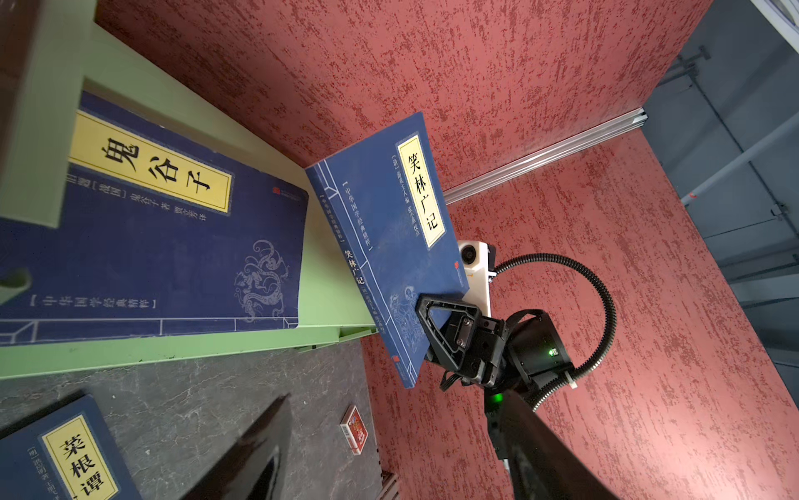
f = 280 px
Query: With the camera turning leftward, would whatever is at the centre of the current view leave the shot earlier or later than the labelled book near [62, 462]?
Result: earlier
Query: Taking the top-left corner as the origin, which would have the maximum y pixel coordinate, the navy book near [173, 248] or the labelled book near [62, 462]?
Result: the labelled book
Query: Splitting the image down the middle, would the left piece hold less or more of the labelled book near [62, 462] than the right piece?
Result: more
